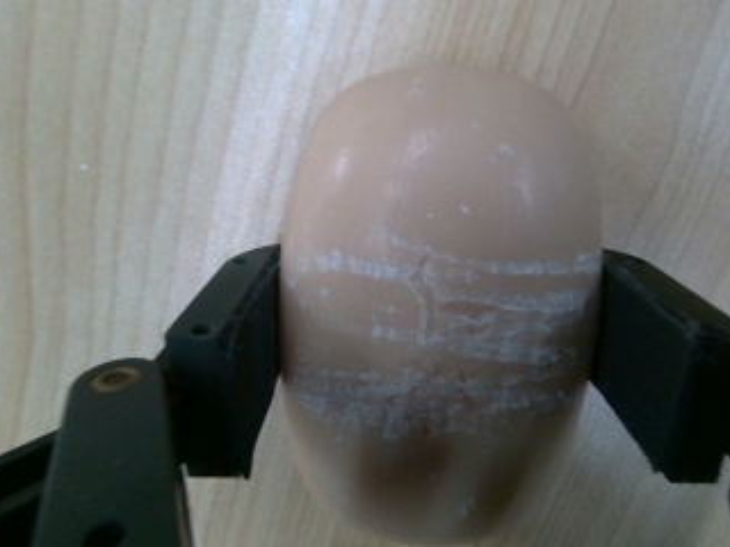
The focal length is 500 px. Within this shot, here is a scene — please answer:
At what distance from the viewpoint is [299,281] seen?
0.078 metres

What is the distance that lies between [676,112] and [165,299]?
11.4 cm

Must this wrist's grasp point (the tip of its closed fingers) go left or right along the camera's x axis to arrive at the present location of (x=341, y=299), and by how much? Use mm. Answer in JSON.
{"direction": "left", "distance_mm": 17}

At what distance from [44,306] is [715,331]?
12.9 centimetres

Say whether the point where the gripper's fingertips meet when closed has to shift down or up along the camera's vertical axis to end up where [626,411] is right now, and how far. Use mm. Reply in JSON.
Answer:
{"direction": "down", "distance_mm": 20}

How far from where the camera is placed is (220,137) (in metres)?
0.103

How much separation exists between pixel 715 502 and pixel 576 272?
8.3cm

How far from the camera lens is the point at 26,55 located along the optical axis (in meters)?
0.103

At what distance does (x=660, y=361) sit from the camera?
68 millimetres

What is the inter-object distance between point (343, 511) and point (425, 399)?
0.026 meters

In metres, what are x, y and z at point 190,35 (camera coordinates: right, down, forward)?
(-0.035, -0.048, 0.100)

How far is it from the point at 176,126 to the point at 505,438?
0.087m

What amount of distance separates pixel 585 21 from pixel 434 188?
54 millimetres

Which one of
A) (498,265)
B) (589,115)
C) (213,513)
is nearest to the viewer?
(498,265)

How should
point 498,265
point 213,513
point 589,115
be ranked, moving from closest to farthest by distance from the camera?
1. point 498,265
2. point 589,115
3. point 213,513

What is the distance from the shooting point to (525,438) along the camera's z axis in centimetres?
7.5

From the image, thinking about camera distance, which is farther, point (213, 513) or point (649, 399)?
point (213, 513)

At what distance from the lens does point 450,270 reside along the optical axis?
0.071 metres

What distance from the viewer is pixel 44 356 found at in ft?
0.384

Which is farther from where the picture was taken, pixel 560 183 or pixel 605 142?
pixel 605 142

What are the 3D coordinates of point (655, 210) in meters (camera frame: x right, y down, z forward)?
(0.060, -0.013, 0.099)

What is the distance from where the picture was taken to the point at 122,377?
69mm

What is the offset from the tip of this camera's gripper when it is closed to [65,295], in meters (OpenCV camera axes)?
(-0.081, 0.003, 0.002)

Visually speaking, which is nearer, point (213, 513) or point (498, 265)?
point (498, 265)

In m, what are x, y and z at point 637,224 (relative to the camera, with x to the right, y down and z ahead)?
(0.056, -0.010, 0.100)

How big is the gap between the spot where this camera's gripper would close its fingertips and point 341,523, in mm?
62

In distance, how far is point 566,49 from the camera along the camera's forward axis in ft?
0.310
